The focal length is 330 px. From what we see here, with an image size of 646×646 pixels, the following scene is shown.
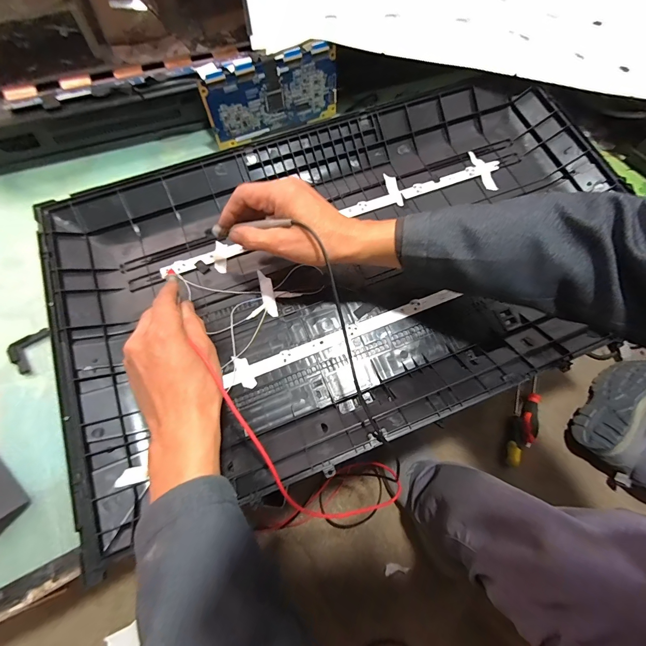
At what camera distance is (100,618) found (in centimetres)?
52.9

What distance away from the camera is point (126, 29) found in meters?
1.380

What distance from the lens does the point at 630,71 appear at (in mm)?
584

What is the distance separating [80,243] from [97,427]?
23.5 cm

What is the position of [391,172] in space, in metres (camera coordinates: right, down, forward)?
(0.100, -0.220, 0.479)

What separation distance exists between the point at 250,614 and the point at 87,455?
0.226 m

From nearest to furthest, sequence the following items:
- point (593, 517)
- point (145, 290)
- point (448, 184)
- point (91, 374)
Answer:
point (593, 517)
point (91, 374)
point (145, 290)
point (448, 184)

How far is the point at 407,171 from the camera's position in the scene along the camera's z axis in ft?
1.575

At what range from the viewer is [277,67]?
44.6 cm

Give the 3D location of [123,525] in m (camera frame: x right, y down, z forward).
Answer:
(-0.188, 0.191, 0.309)

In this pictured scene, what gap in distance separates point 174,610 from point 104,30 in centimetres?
198.4

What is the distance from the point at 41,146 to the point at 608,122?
35.00 inches

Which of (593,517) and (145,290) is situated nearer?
(593,517)

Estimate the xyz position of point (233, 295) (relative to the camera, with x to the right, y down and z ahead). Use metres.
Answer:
(-0.112, -0.035, 0.411)

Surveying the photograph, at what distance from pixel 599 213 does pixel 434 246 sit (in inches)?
4.88

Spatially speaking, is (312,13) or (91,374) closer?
(91,374)

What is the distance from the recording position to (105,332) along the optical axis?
383mm

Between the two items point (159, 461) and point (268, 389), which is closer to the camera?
point (159, 461)

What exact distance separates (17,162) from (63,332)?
310 millimetres

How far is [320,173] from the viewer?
1.539ft

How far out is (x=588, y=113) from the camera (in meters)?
0.554

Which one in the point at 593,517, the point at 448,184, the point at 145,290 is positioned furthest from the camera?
the point at 448,184

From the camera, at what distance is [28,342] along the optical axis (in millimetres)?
382
